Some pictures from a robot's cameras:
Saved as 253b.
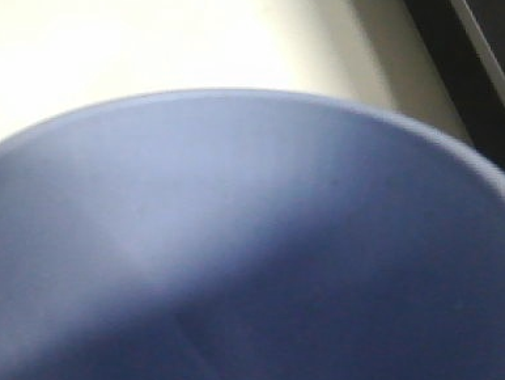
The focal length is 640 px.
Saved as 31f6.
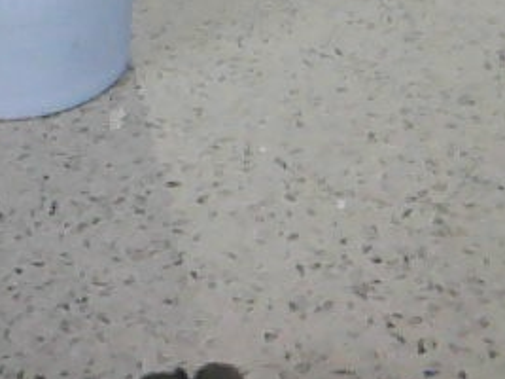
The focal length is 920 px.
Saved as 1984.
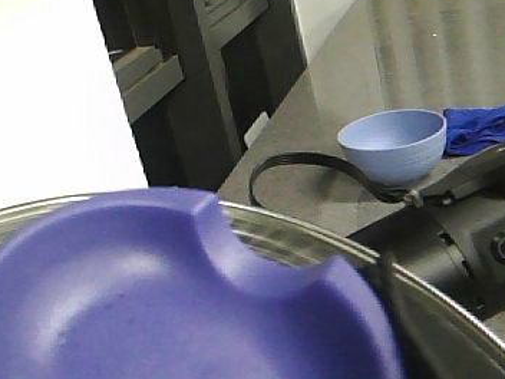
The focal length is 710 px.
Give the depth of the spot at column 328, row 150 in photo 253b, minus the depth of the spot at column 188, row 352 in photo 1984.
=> 25mm.
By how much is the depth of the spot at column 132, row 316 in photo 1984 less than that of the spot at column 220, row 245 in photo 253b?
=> 33mm.
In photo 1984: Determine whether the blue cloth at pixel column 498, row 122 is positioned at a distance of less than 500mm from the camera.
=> No.
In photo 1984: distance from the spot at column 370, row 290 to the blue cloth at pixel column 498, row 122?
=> 1031mm.
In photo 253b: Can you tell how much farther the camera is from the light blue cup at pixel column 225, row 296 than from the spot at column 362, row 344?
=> 40mm.
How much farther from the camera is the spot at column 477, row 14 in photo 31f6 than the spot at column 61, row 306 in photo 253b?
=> 160mm.
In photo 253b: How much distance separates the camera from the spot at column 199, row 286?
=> 131mm.
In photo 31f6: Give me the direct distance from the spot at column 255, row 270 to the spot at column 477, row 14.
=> 120mm.
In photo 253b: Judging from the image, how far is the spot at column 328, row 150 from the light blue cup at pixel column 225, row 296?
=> 39mm.
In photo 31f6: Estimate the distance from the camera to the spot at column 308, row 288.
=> 177mm.
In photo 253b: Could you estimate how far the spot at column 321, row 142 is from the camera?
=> 119mm.
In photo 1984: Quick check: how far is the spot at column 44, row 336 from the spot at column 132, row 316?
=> 12mm.
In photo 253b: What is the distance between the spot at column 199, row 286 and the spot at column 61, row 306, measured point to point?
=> 35mm.
